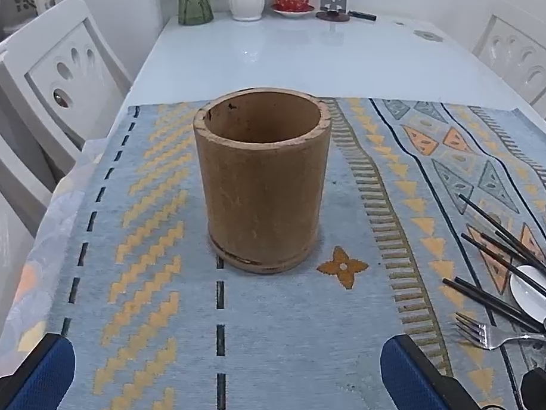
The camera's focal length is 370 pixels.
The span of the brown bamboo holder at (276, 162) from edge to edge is 8.6 cm.
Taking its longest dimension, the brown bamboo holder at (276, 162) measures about 14.8 cm.
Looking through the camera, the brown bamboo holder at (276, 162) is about 22.1 cm away.
